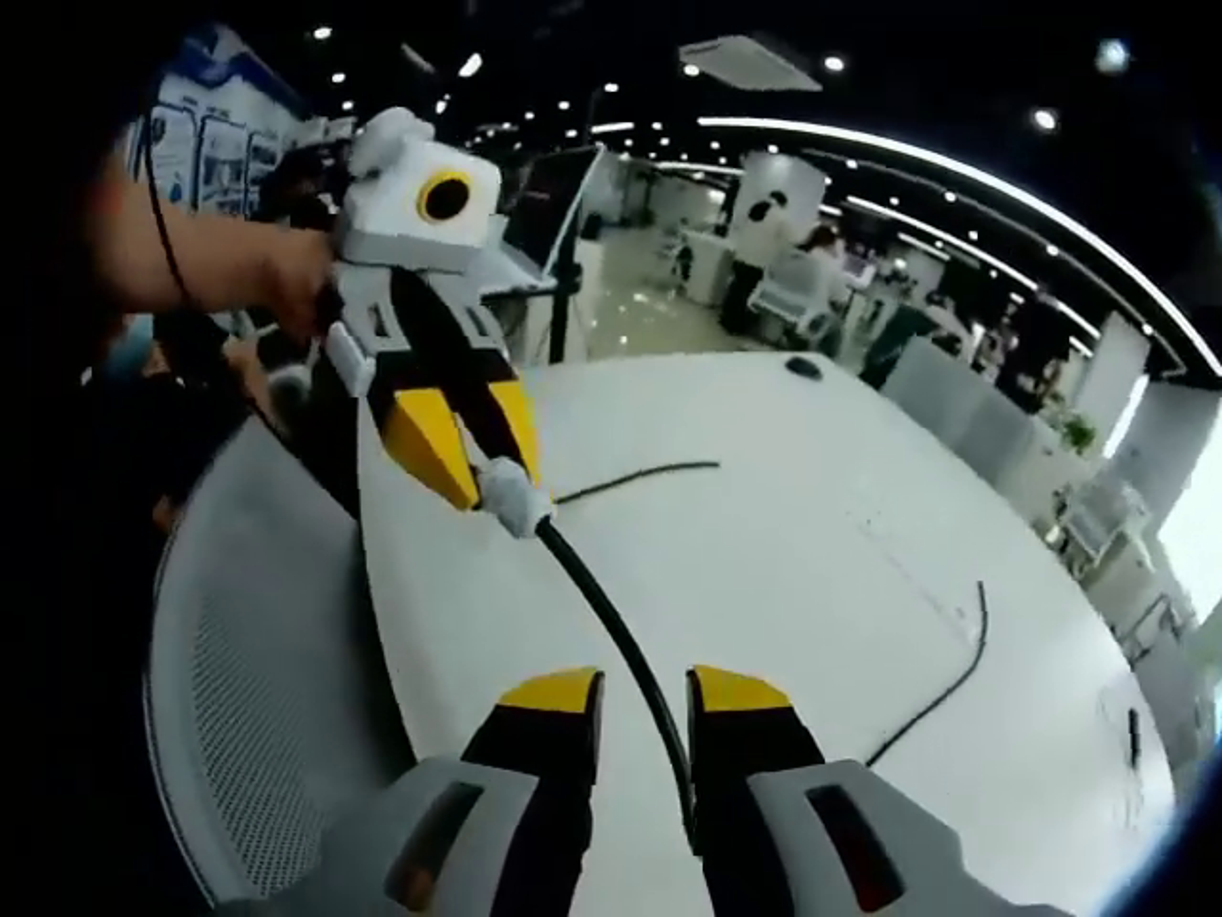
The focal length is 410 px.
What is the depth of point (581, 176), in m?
0.497
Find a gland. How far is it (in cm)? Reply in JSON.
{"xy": [512, 501], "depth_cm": 13.9}
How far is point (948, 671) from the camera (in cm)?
32.4
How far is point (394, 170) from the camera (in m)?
0.117
